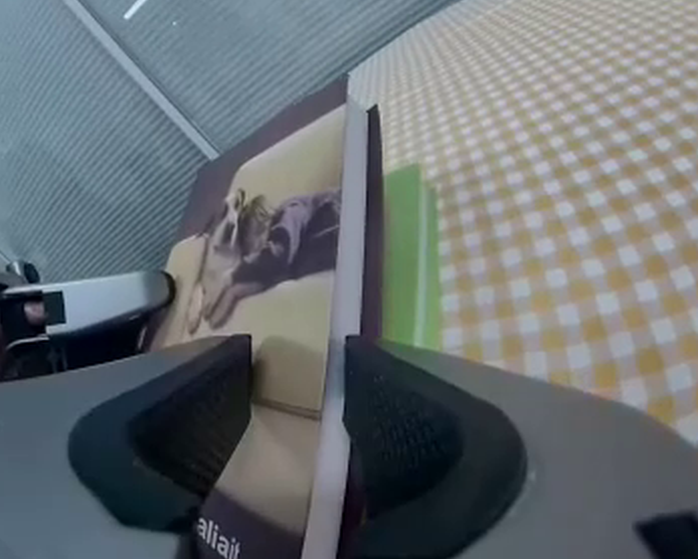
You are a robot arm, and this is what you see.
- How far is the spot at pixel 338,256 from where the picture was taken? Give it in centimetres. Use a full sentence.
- The spot at pixel 338,256 has a depth from the camera of 11cm.
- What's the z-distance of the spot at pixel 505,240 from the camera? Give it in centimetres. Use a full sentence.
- From the viewpoint of this photo, the spot at pixel 505,240 is 18cm away.
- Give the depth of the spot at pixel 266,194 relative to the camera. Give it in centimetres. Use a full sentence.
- Along the camera's viewing axis, the spot at pixel 266,194 is 12cm out.
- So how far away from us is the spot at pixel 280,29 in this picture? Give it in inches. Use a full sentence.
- The camera sees the spot at pixel 280,29 at a depth of 23in.
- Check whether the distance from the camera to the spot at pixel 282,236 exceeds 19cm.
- No.
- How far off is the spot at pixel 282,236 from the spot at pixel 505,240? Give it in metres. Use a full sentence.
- The vector from the spot at pixel 505,240 to the spot at pixel 282,236 has a length of 0.14m.
